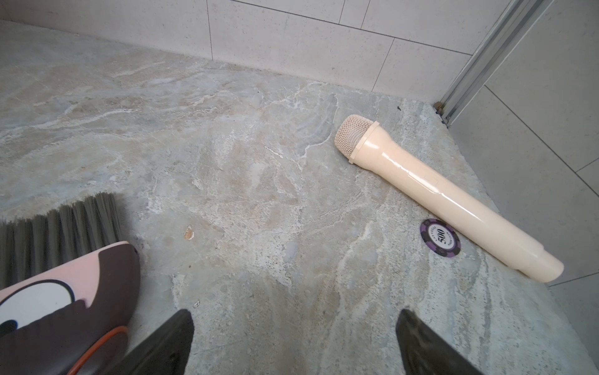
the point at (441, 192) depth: 21.3 cm
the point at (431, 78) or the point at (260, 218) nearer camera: the point at (260, 218)
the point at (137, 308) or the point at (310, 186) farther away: the point at (310, 186)
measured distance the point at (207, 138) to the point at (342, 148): 15.9 cm
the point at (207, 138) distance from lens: 24.7 cm
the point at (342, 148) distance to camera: 24.9 cm
